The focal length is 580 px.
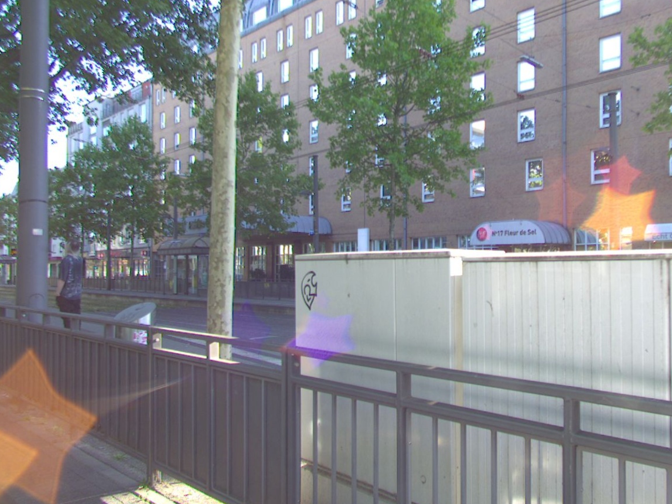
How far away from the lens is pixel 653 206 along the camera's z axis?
86.5ft

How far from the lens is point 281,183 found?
29.8 metres

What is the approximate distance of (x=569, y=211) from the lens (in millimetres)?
29630

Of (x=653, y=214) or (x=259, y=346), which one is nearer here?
(x=259, y=346)

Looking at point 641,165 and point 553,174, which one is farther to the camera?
point 553,174

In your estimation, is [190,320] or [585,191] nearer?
[190,320]

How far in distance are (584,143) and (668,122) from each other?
1617 centimetres

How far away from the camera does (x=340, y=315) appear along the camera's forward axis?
19413mm

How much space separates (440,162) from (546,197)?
1302 cm

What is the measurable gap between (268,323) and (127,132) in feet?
88.8

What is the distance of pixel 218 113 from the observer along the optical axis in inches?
170

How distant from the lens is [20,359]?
590 centimetres

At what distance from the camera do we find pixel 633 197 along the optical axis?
27.0 metres

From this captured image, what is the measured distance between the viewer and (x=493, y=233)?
2996cm

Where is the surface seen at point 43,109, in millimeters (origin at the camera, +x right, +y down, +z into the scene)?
(-3040, -1446, 6505)

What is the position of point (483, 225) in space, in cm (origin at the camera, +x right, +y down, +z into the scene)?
(785, -134, 3051)

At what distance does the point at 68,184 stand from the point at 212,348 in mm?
41827

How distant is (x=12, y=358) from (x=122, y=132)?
3667cm

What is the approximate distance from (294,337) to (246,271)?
129 feet

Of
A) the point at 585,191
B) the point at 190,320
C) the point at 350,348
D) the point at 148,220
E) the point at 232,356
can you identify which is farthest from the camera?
the point at 148,220

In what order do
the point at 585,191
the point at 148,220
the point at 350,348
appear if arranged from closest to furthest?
the point at 350,348 < the point at 585,191 < the point at 148,220

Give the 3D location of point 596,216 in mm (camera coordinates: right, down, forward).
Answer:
(13235, -1760, 28532)

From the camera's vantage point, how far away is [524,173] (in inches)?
1256
